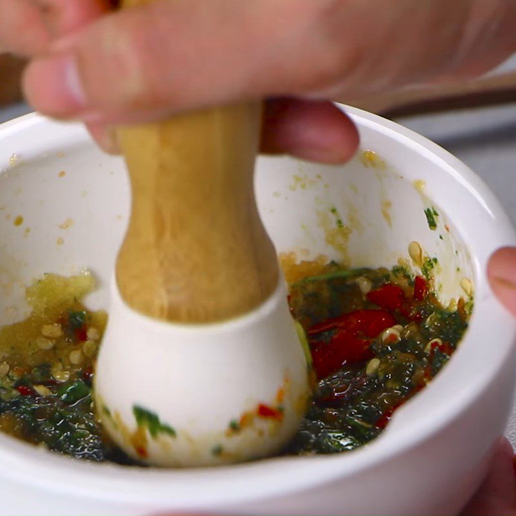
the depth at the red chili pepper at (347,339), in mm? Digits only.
316
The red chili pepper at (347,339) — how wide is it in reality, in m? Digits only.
0.012
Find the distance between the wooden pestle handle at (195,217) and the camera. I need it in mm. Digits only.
258
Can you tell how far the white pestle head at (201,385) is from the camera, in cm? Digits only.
27.1
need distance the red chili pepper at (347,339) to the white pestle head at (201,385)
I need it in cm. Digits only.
5.7
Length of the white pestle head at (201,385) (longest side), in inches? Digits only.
1.8
